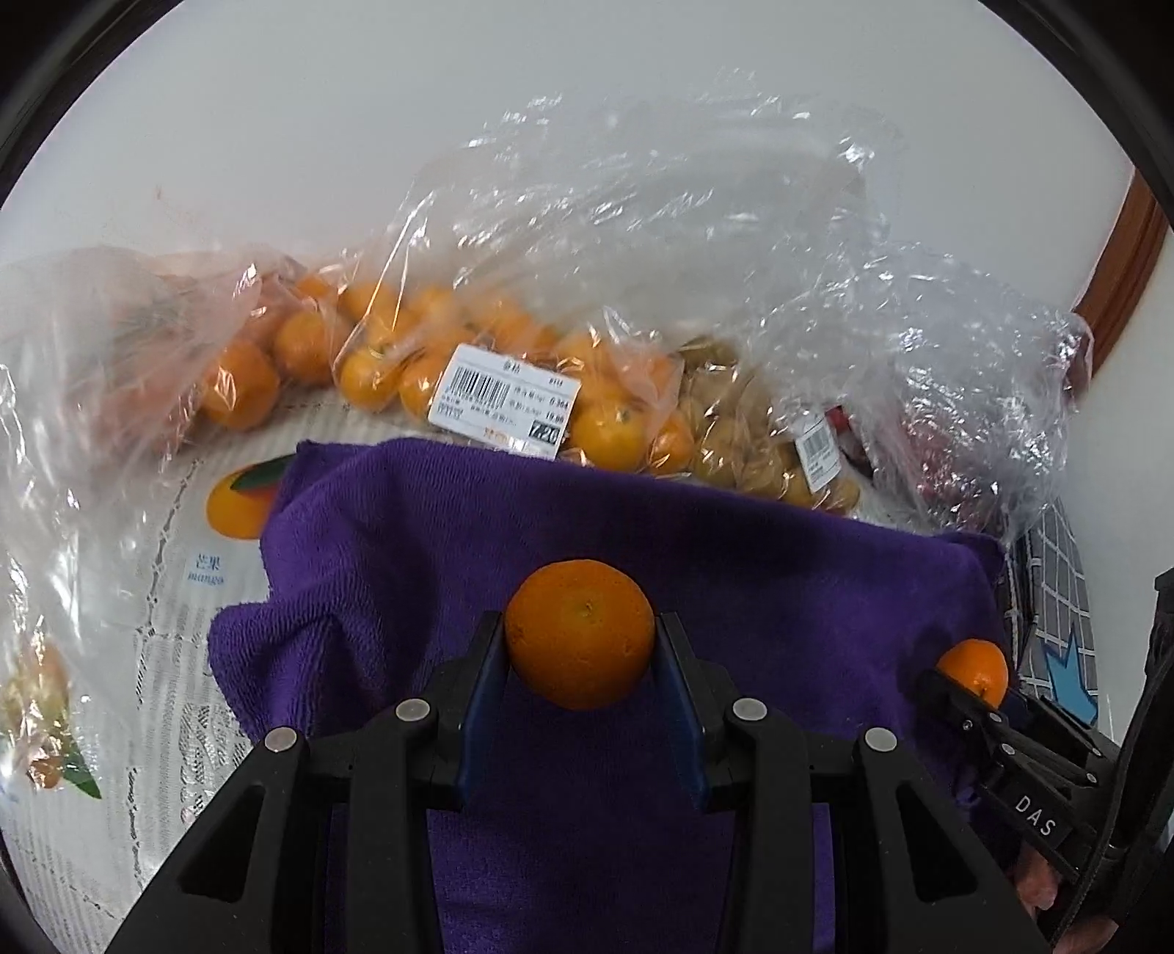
[request] To head to the purple towel located at (580, 846), should the oval orange fruit located at (580, 630) move down or up in the image?
[reply] Down
[request] I'm curious, is the oval orange fruit located at (580, 630) narrower than 7.3 centimetres?
[reply] Yes
